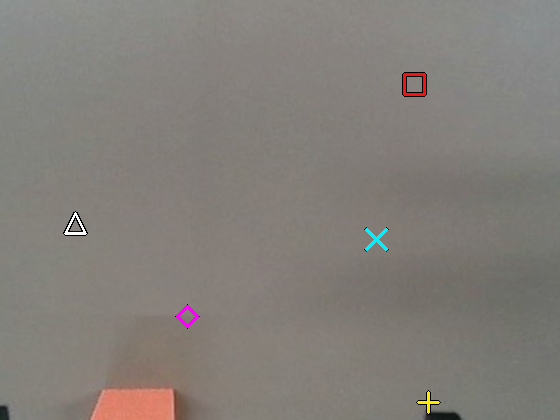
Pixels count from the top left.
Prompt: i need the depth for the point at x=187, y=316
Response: roughly 23.0 inches

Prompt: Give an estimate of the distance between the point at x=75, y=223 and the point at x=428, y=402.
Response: roughly 13.2 inches

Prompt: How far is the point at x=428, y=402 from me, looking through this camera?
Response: roughly 24.4 inches

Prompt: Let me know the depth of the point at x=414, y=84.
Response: roughly 21.4 inches

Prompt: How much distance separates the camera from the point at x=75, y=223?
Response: roughly 22.0 inches

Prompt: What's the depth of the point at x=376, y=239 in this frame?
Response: roughly 22.7 inches

